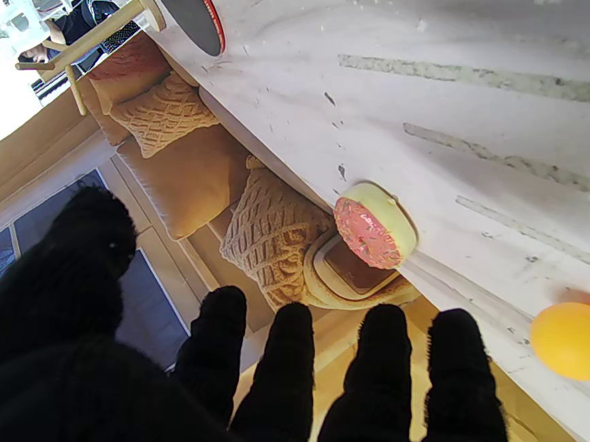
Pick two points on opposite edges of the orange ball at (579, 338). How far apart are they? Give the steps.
True span ≈ 3.9 cm
Edges: (568, 377), (589, 305)
Span in pixels = √((589 − 568)² + (377 − 305)²) = 75 px
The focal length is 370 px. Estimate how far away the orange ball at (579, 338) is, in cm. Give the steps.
Depth = focal length × true span / span in pixels = 370 × 3.9 / 75 = 19.2 cm
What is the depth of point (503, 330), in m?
0.30
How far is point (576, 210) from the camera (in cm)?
16.1
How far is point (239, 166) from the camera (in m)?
0.69
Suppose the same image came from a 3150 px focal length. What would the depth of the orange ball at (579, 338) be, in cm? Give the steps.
Depth = focal length × true span / span in pixels = 3150 × 3.9 / 75 = 163.8 cm
